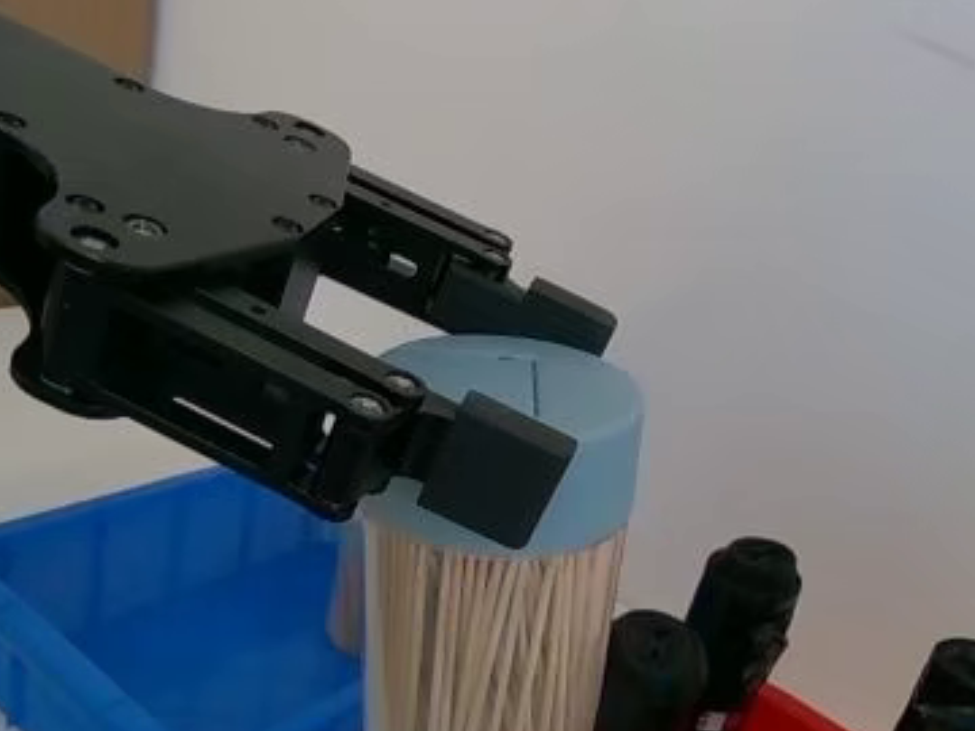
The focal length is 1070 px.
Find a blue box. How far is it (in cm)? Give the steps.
Pixel: (147, 621)
Endpoints: (16, 726), (331, 644)
Span in pixels = √((331 - 16)² + (726 - 644)²) = 325 px
True span ≈ 16.0 cm
Depth = focal length × true span / span in pixels = 1070 × 16.0 / 325 = 52.7 cm
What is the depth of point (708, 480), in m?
0.612
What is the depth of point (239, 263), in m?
0.160
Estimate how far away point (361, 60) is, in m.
0.698
